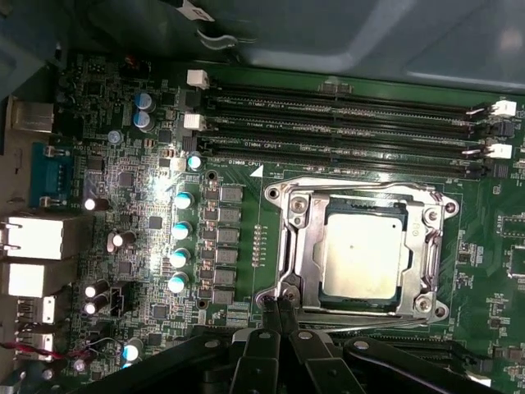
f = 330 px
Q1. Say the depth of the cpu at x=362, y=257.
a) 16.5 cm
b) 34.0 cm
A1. a

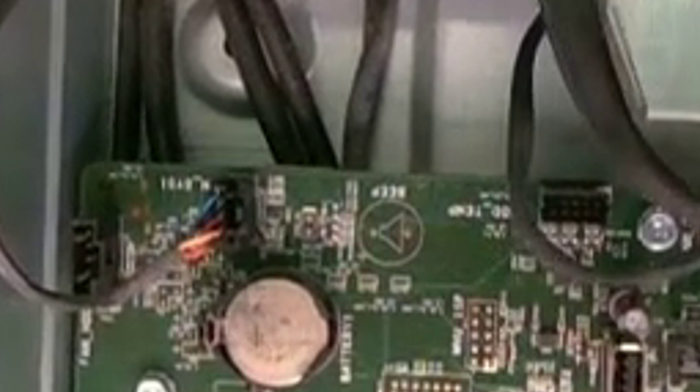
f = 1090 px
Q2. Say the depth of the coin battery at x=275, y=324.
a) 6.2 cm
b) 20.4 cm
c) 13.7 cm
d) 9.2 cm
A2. b

